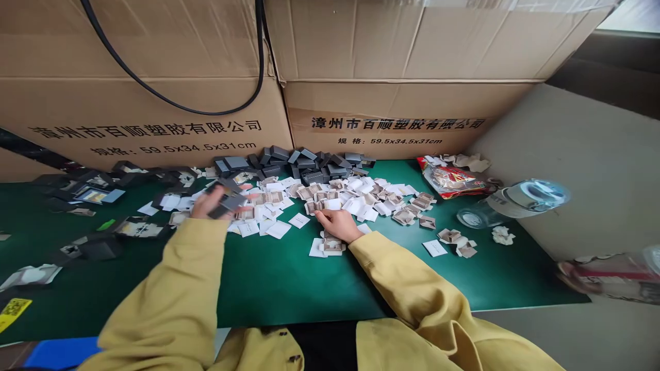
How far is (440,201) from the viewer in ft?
1.56

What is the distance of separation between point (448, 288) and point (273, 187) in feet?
1.48

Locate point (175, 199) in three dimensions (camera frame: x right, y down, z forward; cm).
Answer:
(-40.4, 4.7, 43.3)

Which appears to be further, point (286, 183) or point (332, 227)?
point (286, 183)

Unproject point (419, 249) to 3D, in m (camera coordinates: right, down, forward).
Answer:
(0.208, 0.194, 0.382)

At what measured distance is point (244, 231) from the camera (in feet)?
1.27

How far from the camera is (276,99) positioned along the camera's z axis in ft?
1.20

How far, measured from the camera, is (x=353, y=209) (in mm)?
435

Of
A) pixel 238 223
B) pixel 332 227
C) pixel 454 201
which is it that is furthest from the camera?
pixel 454 201

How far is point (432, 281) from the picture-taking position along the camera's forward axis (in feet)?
0.92

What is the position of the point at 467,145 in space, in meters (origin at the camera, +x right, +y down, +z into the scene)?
(0.465, -0.183, 0.558)

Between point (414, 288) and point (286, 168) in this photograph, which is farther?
point (286, 168)

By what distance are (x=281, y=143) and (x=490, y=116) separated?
23.05 inches

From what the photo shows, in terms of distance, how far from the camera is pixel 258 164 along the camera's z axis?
1.624 feet

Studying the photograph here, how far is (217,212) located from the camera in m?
0.27

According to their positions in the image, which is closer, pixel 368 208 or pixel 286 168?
pixel 368 208

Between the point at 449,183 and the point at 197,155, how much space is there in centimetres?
75.5

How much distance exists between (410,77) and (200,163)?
624 millimetres

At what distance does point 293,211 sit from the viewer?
440mm

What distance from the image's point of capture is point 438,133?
48.8 cm

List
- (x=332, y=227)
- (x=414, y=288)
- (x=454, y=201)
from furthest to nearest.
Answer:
(x=454, y=201)
(x=332, y=227)
(x=414, y=288)

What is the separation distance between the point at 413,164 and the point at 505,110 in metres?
0.28

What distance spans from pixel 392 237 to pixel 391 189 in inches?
7.01
